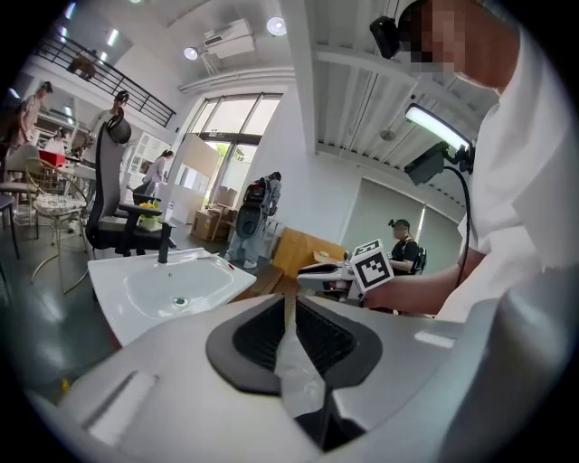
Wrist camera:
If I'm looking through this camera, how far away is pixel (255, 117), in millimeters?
Around 3273 mm.

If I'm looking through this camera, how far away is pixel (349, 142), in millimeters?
Around 2243 mm.

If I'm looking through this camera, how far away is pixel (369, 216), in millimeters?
Around 2607 mm.

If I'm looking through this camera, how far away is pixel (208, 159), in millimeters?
Around 2773 mm.

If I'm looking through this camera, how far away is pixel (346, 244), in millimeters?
Around 2667 mm.

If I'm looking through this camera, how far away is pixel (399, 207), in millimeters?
Around 2516 mm.

